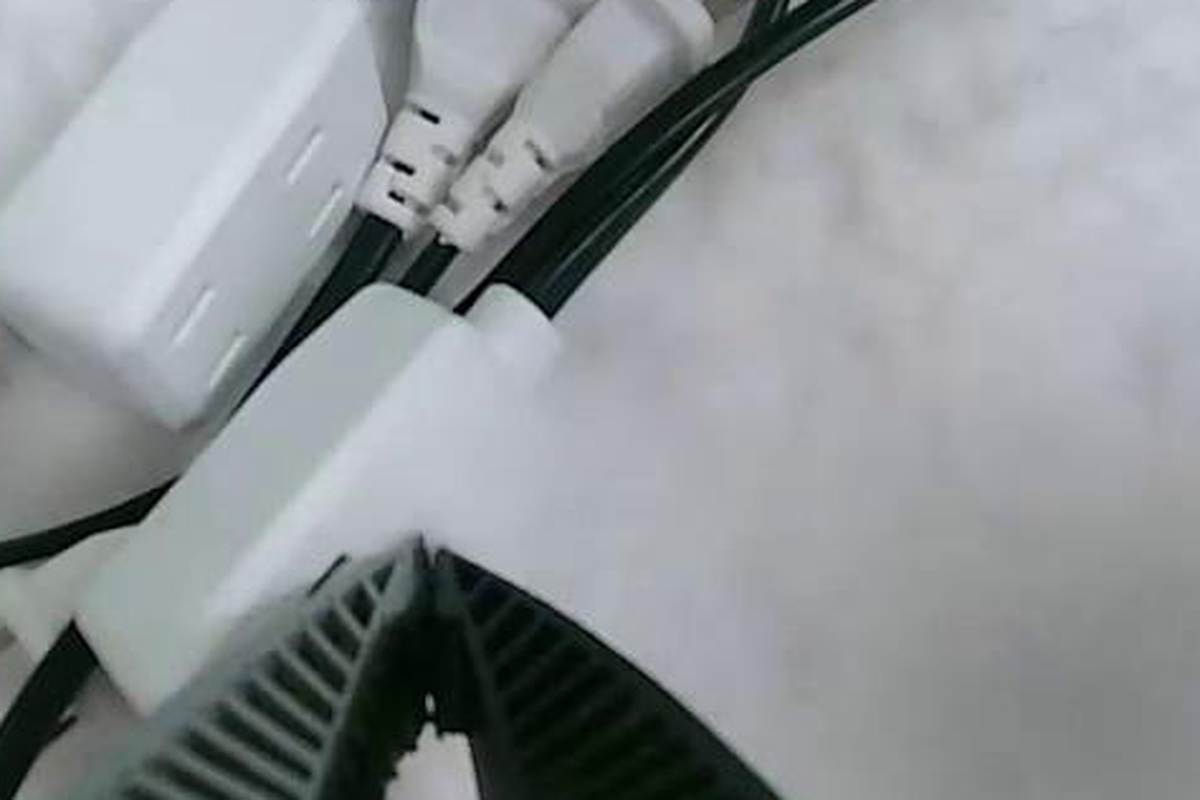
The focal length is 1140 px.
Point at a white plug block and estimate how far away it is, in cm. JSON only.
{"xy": [153, 246], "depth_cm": 11.0}
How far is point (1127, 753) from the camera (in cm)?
13.0
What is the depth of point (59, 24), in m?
0.154
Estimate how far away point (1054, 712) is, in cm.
13.1
